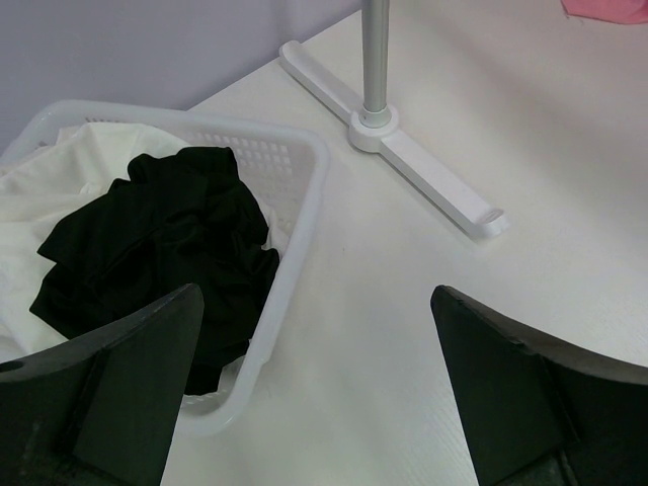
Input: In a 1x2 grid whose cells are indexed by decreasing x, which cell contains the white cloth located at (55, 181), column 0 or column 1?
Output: Column 1
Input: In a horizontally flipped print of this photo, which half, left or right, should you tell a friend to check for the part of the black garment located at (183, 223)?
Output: Right
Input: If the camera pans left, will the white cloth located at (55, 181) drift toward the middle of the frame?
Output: Yes
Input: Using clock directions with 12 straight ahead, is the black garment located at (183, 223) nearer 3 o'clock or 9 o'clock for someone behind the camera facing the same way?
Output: 9 o'clock
